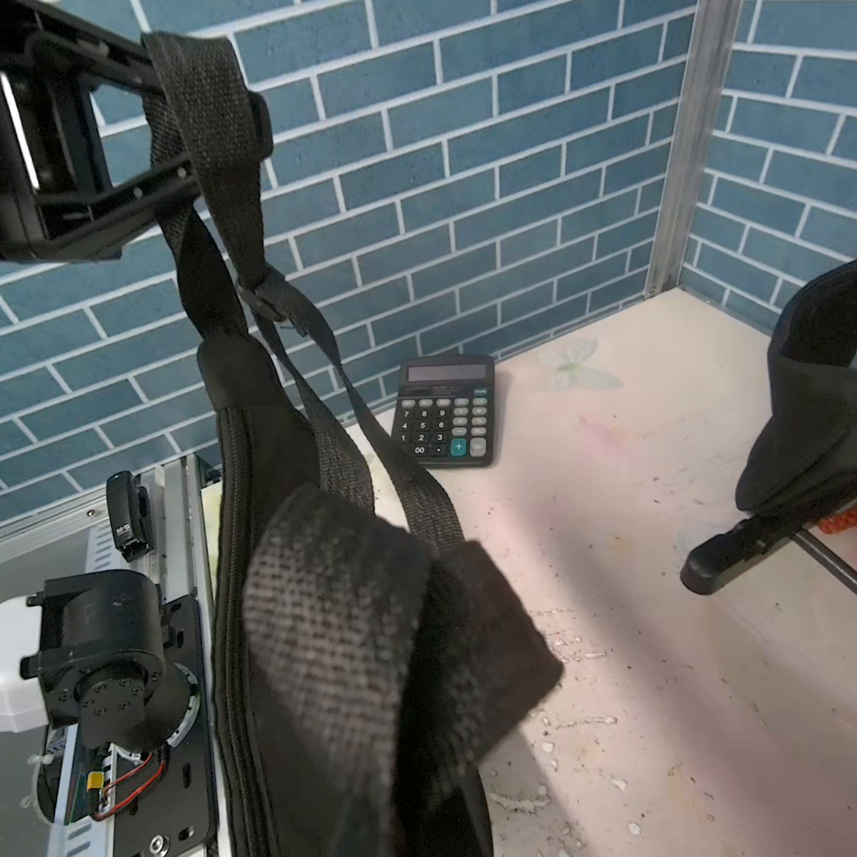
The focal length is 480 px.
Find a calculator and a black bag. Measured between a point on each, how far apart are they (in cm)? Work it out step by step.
Calculator: at (445, 400), depth ≈ 57.2 cm
Black bag: at (845, 421), depth ≈ 28.0 cm
Gap in the image plane ≈ 20.3 cm
Depth gap = 57.2 - 28.0 = 29.2 cm
Total distance = sqrt(gap in the image plane^2 + depth gap^2) = sqrt(20.3^2 + 29.2^2) = 35.6 cm
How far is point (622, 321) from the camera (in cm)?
65.4
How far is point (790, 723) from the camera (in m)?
0.33
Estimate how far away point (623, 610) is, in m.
0.40
